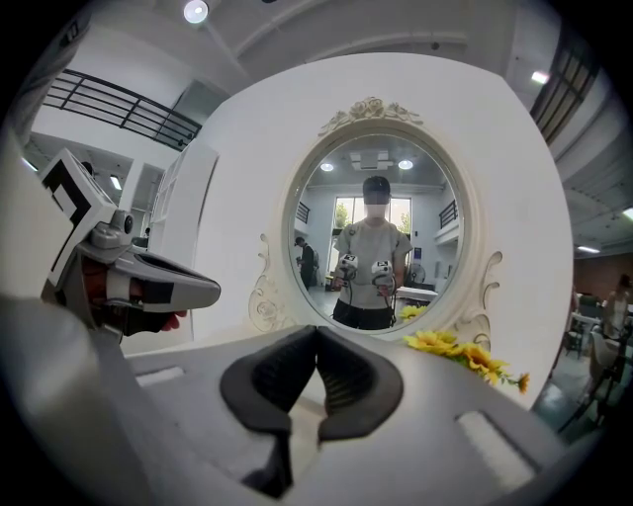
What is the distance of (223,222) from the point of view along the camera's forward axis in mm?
743

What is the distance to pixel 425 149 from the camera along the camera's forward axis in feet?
0.964

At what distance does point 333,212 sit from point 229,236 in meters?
0.572

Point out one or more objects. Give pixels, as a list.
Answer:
- mirror (375, 248)

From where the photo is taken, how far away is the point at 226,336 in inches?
14.46

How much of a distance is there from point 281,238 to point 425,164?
0.439 m

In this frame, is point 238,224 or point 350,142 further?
point 238,224

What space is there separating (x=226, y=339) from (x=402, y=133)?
75.9cm

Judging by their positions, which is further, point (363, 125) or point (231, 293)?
point (231, 293)

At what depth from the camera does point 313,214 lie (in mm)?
427

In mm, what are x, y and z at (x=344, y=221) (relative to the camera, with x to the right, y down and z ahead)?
(69, -84, 390)

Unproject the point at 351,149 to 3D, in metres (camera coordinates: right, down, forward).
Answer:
(0.098, -0.308, 0.386)

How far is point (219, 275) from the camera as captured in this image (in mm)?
710

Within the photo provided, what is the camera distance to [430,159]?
11.48 inches

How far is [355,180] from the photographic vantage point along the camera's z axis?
38.5 cm

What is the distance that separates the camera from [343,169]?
1.308 ft

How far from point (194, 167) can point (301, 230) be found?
1153mm

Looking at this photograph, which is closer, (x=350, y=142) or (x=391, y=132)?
(x=391, y=132)
